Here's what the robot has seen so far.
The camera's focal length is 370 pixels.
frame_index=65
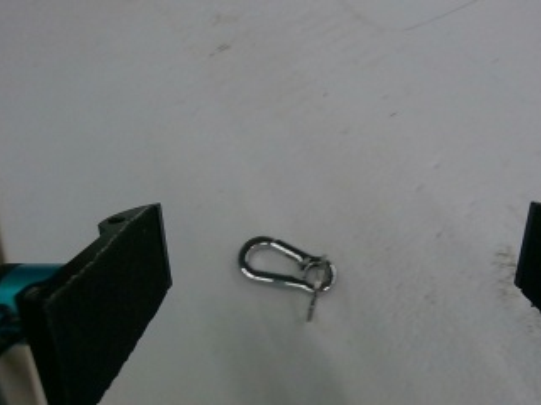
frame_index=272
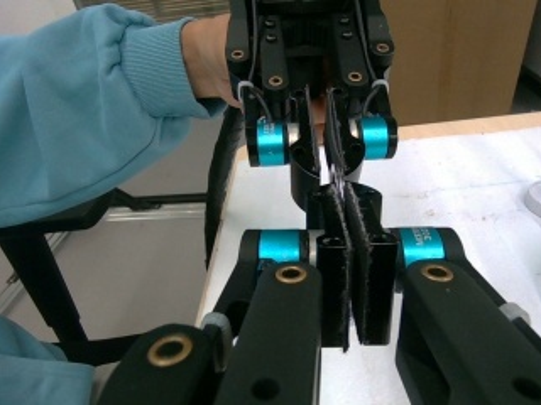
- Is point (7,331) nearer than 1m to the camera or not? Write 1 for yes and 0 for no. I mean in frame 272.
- 1
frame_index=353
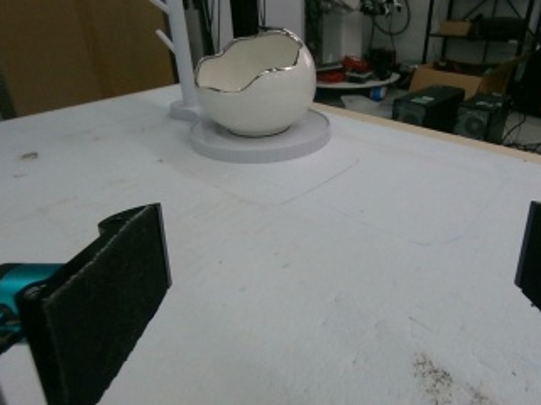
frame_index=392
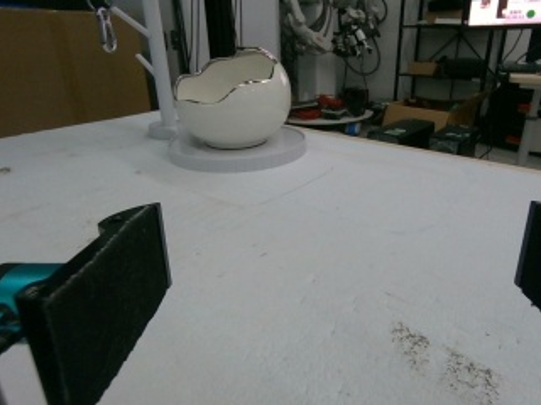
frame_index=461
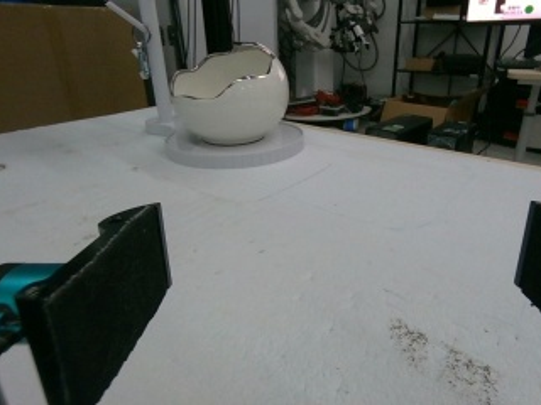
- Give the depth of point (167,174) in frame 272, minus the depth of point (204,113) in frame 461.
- 1.658m
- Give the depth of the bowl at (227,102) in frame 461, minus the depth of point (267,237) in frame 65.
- 0.187m
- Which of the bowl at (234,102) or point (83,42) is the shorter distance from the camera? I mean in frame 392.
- The bowl at (234,102)
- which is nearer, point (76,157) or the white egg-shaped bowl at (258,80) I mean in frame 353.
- The white egg-shaped bowl at (258,80)
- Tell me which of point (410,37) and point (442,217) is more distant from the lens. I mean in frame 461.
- Point (410,37)
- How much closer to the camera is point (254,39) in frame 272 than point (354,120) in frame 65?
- 0.043m
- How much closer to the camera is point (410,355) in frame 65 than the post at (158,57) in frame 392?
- 0.352m
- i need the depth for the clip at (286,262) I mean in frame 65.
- 0.183m
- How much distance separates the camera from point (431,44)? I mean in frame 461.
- 2.841m
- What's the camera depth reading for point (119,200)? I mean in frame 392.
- 0.342m
